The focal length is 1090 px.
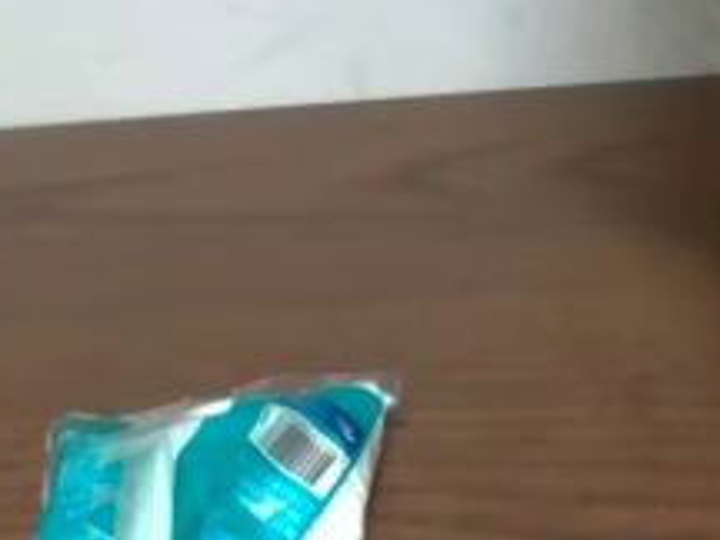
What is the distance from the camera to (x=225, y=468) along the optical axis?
0.314 m

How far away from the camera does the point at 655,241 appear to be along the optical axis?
46.0 centimetres

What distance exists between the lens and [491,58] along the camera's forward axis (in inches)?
24.01

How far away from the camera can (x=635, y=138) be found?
54.4 centimetres

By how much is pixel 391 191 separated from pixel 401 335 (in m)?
0.122

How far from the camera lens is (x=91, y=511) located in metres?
0.295

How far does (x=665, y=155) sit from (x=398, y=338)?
7.45 inches

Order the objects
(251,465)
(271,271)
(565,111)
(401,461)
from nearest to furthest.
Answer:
(251,465) < (401,461) < (271,271) < (565,111)

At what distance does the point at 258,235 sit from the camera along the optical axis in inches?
19.90

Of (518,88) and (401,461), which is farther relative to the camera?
(518,88)

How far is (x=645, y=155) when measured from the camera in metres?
0.528

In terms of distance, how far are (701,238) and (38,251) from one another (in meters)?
0.303

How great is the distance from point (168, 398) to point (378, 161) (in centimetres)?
19.7

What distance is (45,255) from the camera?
1.688 feet

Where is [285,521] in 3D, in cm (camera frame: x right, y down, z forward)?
(-2.0, 7.0, 30.7)

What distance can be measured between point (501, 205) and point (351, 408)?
0.187 meters

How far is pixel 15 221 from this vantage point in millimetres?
549

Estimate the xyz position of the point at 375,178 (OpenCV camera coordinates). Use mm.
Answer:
(9, -46, 542)

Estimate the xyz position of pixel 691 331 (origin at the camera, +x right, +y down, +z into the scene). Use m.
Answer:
(0.126, 0.023, 0.400)

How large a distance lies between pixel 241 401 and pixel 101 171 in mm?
287

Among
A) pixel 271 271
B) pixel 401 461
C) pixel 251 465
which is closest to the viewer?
pixel 251 465

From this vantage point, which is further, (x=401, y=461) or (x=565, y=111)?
(x=565, y=111)

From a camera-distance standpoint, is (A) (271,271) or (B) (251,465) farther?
(A) (271,271)
